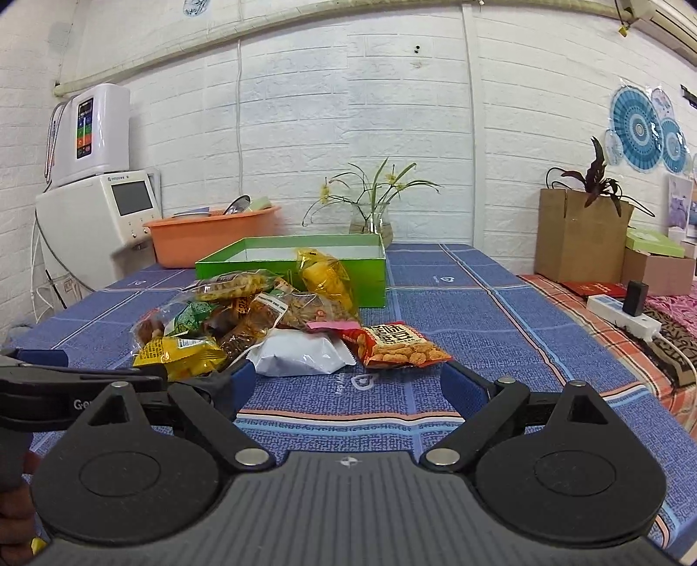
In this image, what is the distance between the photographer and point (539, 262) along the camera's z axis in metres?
0.84

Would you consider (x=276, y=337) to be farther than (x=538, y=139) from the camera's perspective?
No

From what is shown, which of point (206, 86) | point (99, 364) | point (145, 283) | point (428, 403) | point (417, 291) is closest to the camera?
point (428, 403)

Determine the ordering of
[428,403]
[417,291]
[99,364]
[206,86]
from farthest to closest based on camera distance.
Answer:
[206,86], [417,291], [99,364], [428,403]

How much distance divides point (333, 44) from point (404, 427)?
3.050ft

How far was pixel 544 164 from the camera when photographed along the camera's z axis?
78.5 cm

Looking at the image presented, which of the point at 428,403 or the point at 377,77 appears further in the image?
the point at 377,77

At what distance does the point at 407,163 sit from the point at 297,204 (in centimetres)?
32.2

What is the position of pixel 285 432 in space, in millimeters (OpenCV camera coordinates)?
(-47, 109, 215)

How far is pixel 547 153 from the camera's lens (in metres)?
0.77

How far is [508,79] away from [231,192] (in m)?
0.88

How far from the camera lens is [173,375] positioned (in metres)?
0.23

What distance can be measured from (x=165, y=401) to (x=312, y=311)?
0.788 feet

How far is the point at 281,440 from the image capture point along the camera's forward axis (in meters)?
0.21

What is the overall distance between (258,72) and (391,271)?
692mm

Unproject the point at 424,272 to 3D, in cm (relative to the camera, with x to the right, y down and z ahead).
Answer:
(14.0, -1.8, 60.5)

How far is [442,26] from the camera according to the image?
2.251ft

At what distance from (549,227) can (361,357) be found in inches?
29.57

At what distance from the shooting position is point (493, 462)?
0.166 ft

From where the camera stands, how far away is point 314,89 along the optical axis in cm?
77.5

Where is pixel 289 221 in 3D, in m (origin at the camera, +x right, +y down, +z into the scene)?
(-0.169, -0.172, 0.892)

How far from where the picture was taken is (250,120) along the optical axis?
80.9 centimetres

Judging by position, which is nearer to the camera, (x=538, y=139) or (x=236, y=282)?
(x=236, y=282)
